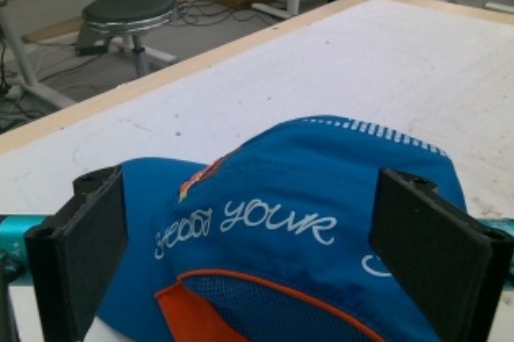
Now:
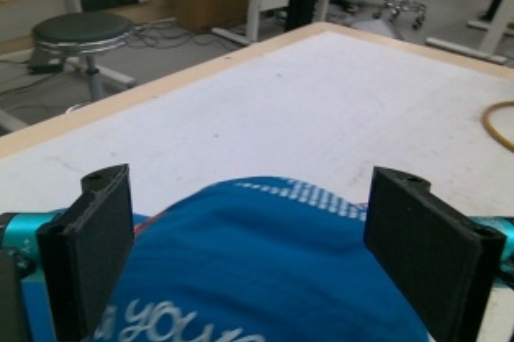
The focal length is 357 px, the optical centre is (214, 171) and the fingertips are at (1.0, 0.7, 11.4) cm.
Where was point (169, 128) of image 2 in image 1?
[225, 93]
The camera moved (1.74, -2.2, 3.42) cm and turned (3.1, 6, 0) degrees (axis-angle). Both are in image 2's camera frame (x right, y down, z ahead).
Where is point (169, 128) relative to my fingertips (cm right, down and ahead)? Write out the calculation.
Same point in image 1: (225, 93)
Lens distortion: small
With the camera's turn undone = (225, 93) rotated by (-3.1, -6, 0) degrees = (188, 113)
Parallax in x = 188 - 169 = 19 px
Pixels from centre = 188 - 214 = -26 px
Depth = (focal length × move right - pixels from centre × move ahead) / parallax = (357 × 1.74 - (-26) × 3.42) / 19 = (621.18 - (-88.92)) / 19 = 710.1 / 19 = 37.4 cm
Right of the camera = (x - centre x) × depth / focal length = (169 - 214) × 37.4 / 357 = -4.7 cm
Down from the camera = (y - centre y) × depth / focal length = (128 - 171) × 37.4 / 357 = -4.5 cm
From the fingertips = (right, down, depth) - fingertips = (-4.7, -4.5, 37.4) - (1.0, 0.7, 11.4) = (-5.7, -5.2, 26.0) cm
If I closed now, would that point be between the fingertips? no
